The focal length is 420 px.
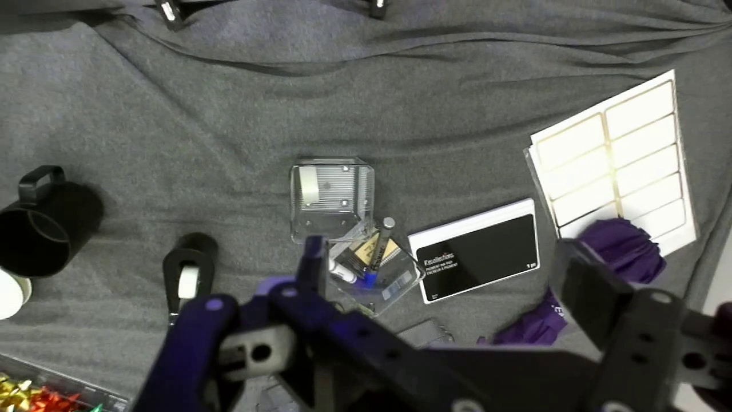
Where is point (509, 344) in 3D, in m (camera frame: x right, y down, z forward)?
(0.244, 0.235, 0.721)

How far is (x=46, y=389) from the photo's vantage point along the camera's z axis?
0.638 m

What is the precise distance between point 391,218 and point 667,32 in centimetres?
45.3

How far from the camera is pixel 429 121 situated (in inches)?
22.49

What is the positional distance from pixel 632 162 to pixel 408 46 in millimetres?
409

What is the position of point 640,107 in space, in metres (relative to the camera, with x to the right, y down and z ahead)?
(0.402, -0.148, 0.619)

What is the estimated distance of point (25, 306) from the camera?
0.573m

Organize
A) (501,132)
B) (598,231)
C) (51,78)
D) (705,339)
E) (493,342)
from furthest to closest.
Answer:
(493,342) > (598,231) > (501,132) > (51,78) > (705,339)

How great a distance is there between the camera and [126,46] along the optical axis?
474mm

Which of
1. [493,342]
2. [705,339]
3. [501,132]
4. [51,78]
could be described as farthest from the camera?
[493,342]

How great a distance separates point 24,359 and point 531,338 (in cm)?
78.1

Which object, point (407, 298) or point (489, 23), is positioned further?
point (407, 298)

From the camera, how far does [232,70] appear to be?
0.501 metres

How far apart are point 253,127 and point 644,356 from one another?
510 mm

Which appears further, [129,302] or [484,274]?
[484,274]

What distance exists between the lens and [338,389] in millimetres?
99

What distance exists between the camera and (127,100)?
1.627ft

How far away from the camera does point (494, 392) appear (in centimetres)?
8.2

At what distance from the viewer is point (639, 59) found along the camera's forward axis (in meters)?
0.582

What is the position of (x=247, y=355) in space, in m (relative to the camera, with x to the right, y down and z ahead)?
(-0.032, 0.039, 0.111)

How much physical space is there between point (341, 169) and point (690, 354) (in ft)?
1.547

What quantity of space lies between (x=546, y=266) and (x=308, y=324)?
691 mm

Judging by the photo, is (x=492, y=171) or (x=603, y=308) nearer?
(x=603, y=308)
